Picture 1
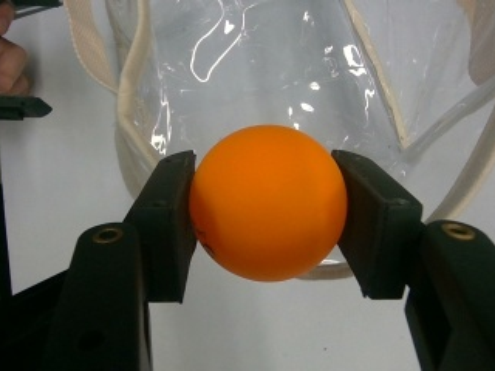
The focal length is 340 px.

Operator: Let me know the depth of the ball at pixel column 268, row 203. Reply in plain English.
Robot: The depth of the ball at pixel column 268, row 203 is 0.084 m.
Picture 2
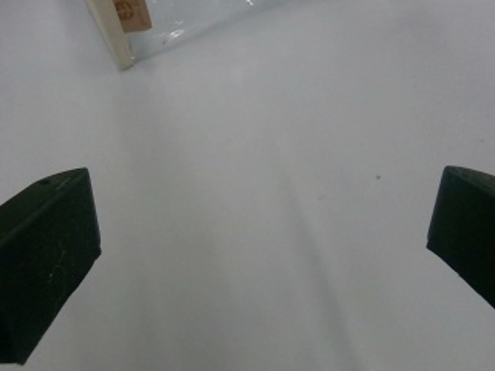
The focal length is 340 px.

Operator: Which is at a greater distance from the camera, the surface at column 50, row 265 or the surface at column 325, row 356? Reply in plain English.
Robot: Given the surface at column 50, row 265 and the surface at column 325, row 356, the farther one from the lens is the surface at column 325, row 356.
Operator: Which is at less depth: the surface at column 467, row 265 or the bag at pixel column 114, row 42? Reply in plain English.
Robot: The surface at column 467, row 265 and the bag at pixel column 114, row 42 differ in depth, and the closer of them is the surface at column 467, row 265.
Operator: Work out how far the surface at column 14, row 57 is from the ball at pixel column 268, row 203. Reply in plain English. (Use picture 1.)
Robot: From the surface at column 14, row 57 to the ball at pixel column 268, row 203 it is 0.330 m.
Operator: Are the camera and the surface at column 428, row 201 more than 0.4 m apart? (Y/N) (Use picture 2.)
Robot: N
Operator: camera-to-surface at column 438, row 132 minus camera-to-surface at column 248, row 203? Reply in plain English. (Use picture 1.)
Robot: Subtracting the depth of the surface at column 248, row 203 from that of the surface at column 438, row 132 gives 0.232 m.
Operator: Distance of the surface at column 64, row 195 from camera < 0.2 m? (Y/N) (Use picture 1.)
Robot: N
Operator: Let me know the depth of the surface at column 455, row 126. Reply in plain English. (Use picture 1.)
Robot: The estimated depth of the surface at column 455, row 126 from the camera is 0.316 m.
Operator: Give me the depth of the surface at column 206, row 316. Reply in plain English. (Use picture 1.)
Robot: The range from the camera to the surface at column 206, row 316 is 0.307 m.
